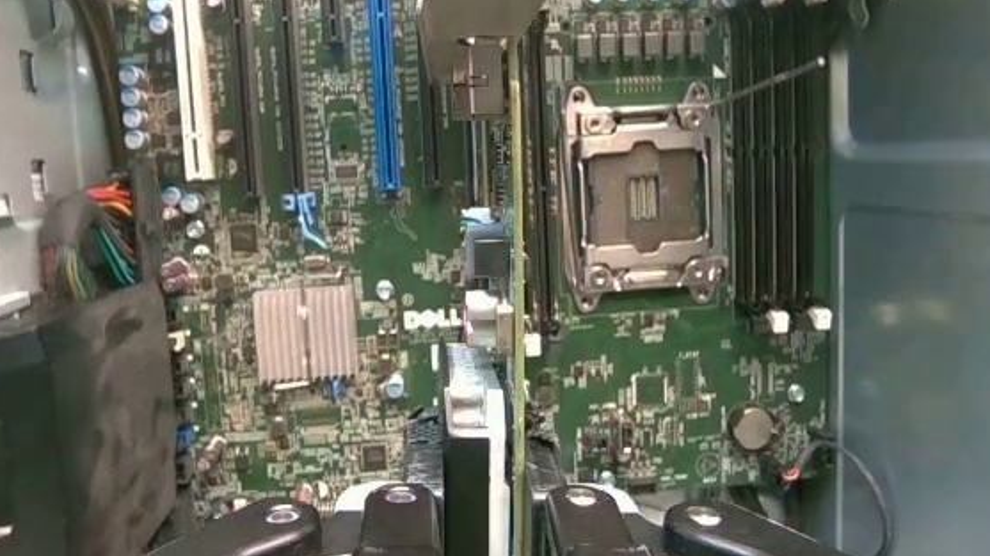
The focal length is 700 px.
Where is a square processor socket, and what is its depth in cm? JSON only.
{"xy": [642, 185], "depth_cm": 32.1}
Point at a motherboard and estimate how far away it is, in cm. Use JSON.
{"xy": [326, 185], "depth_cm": 31.4}
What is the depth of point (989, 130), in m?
0.241
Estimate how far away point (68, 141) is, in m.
0.272
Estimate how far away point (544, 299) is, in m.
0.321
